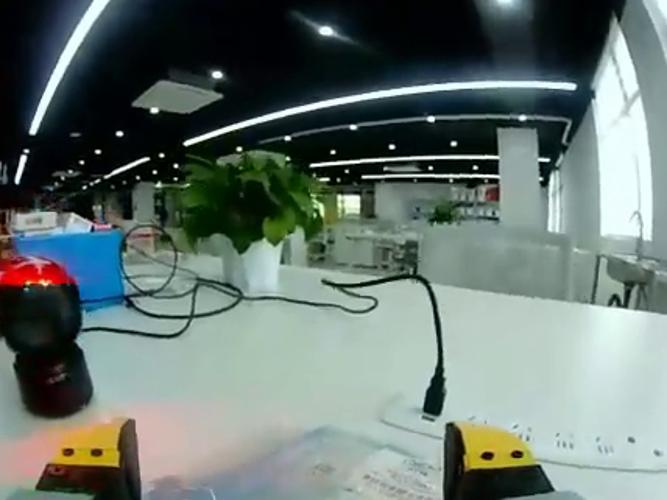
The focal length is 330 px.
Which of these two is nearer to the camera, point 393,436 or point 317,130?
point 393,436

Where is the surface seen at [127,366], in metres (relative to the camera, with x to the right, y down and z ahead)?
(-0.235, 0.133, 0.308)

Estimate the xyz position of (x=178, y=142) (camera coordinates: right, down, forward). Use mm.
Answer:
(-2600, -1884, 5002)

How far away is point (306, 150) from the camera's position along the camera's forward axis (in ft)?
18.127

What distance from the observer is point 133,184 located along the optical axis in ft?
16.625

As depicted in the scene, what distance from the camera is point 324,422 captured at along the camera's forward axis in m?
0.247

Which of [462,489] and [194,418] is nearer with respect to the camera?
[462,489]

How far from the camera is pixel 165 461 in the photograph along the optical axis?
175 millimetres

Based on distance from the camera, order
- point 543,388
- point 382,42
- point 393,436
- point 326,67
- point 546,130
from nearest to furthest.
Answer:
1. point 393,436
2. point 543,388
3. point 382,42
4. point 326,67
5. point 546,130

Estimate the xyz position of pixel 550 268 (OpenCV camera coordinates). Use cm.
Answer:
(56.9, 3.9, 72.8)

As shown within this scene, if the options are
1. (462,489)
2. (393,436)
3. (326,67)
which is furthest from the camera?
(326,67)

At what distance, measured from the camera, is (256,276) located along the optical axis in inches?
28.39

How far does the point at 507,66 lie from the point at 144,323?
12.839 feet

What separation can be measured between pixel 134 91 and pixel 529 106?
537.6 cm

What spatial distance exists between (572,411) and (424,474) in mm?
181

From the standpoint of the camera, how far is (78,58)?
236.6cm

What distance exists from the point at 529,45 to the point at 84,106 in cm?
556.5

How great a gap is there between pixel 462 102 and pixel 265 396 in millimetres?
4766

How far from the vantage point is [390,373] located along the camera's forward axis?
1.120 ft

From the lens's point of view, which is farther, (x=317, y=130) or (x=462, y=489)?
(x=317, y=130)

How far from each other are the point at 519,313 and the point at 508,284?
255 millimetres

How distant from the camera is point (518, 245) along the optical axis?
0.796 meters

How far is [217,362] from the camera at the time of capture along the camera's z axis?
0.353 metres
